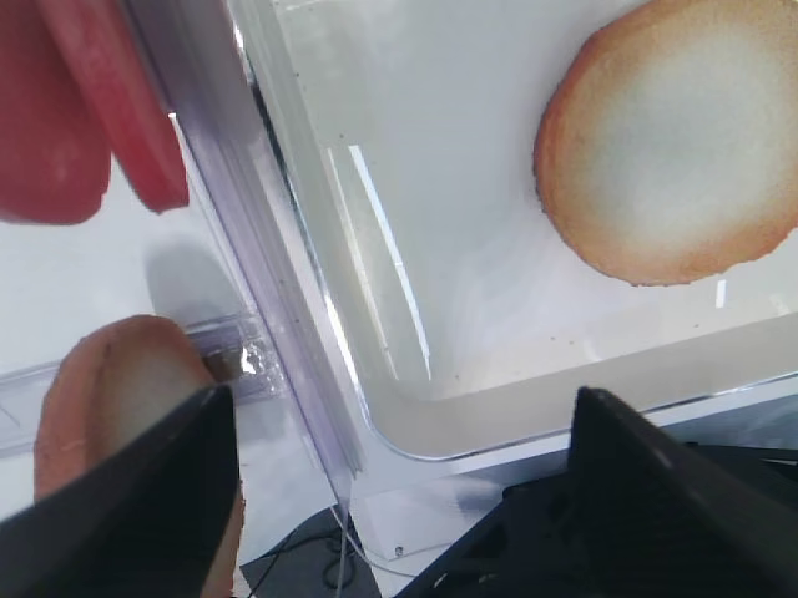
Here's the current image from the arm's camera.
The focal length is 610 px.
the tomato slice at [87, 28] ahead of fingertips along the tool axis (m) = 0.010
